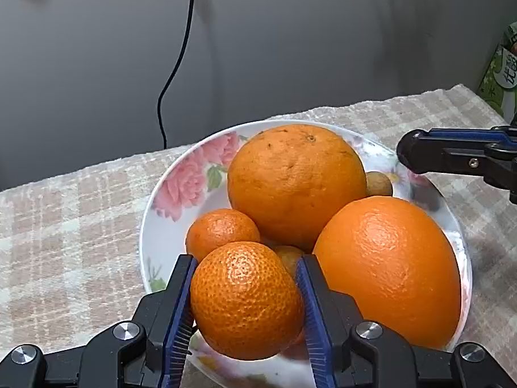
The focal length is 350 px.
* **true width of the mandarin:** 3.2 centimetres
* **farther item, the plate vs the mandarin:** The plate
* **distance the mandarin located at x=246, y=300 to the plate located at x=163, y=195:** 9.6 centimetres
